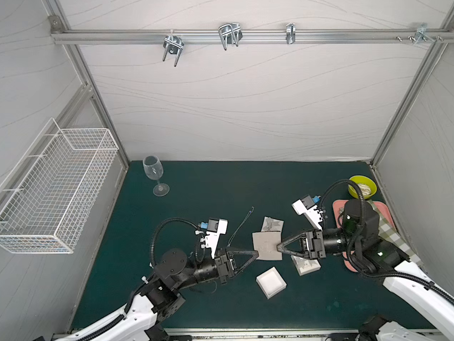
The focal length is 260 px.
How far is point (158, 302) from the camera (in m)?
0.572
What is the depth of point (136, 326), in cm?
52.3
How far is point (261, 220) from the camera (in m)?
1.006
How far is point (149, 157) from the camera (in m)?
1.007
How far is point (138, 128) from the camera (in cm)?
111.1
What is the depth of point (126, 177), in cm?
119.8
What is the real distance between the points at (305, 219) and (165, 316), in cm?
39.3
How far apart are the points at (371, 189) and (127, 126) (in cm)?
105.8
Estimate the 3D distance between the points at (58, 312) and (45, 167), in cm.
44.0
